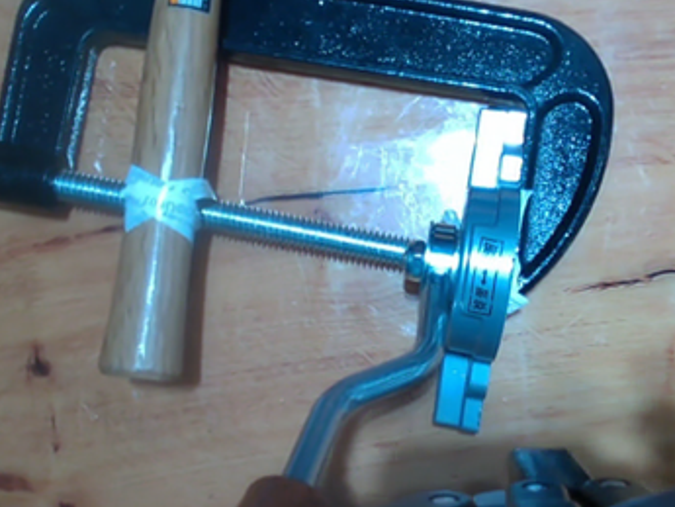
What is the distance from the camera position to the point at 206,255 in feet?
1.477

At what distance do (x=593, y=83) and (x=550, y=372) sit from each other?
0.465 feet

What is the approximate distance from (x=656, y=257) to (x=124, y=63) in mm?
284

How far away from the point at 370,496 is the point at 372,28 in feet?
0.755

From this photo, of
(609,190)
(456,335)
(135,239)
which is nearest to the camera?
(456,335)

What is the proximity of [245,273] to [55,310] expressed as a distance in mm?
98

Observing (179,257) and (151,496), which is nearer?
(179,257)

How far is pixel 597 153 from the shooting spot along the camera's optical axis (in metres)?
0.417

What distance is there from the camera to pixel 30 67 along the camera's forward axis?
44.4 centimetres

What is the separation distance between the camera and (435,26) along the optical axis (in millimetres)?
432

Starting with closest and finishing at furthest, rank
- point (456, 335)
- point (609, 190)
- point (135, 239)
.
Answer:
point (456, 335) → point (135, 239) → point (609, 190)

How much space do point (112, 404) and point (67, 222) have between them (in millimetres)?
95

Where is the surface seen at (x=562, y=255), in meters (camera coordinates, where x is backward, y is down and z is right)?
(-0.429, 0.001, 0.111)

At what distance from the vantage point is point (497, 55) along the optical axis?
428mm

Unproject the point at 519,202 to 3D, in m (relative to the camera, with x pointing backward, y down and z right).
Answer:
(-0.353, -0.021, 0.073)

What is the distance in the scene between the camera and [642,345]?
0.423m

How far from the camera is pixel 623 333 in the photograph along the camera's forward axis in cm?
42.4

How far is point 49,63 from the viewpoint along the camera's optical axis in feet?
1.461

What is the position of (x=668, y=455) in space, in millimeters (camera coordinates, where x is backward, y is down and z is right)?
(-419, 98, 160)

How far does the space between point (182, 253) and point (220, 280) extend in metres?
0.046

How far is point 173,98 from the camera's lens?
410 millimetres

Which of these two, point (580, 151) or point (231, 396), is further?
point (231, 396)

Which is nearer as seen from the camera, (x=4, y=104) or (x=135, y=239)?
(x=135, y=239)
